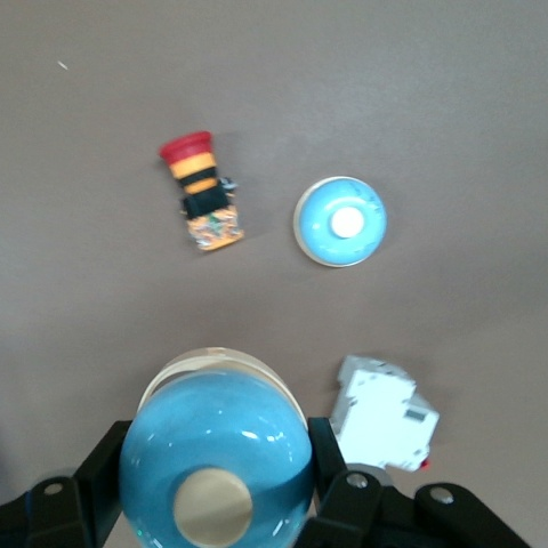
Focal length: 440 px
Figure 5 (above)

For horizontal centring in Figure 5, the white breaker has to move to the left.
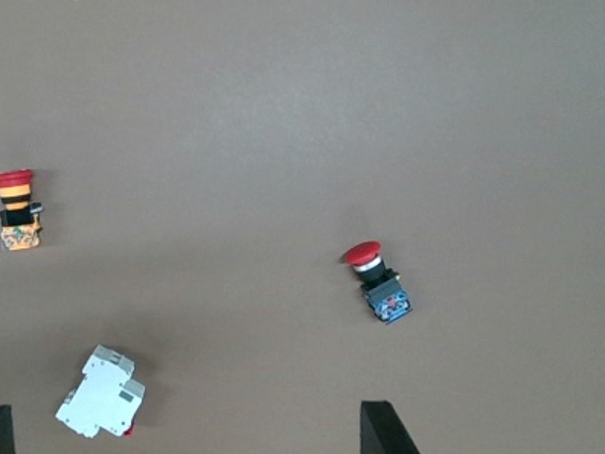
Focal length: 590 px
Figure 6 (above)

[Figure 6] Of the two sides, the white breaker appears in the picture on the left.
